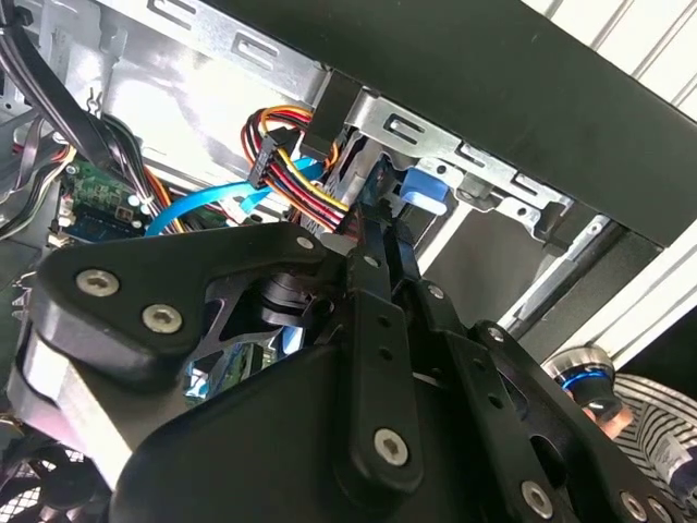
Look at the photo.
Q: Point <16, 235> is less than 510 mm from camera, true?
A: yes
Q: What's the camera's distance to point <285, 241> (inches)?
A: 4.3
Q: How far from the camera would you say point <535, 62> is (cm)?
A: 11.5
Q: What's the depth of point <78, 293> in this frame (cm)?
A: 6.6
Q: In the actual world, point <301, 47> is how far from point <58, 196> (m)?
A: 0.269
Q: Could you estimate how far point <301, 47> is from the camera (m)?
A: 0.111
